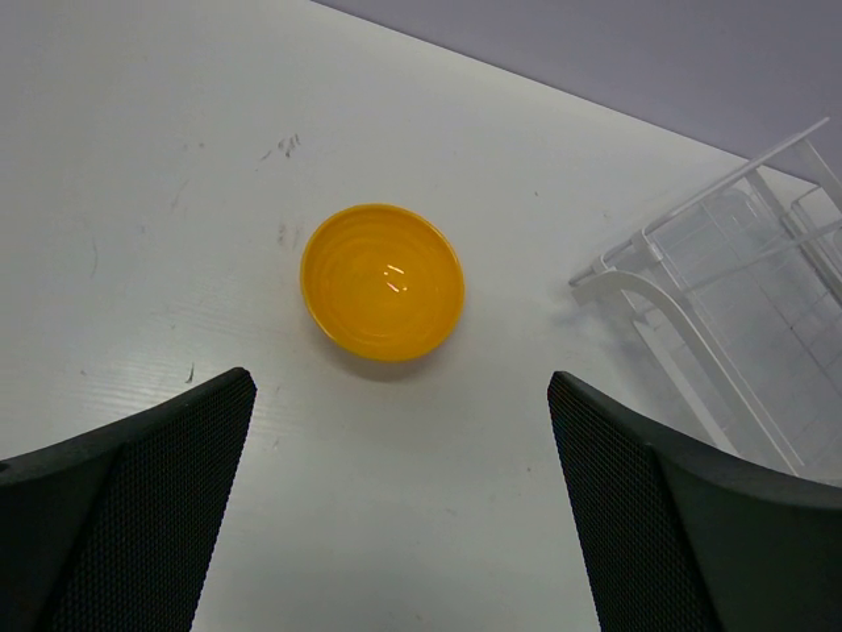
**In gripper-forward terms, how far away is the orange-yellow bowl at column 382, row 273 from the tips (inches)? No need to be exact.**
8in

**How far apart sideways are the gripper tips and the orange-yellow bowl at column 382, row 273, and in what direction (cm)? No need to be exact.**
3cm left

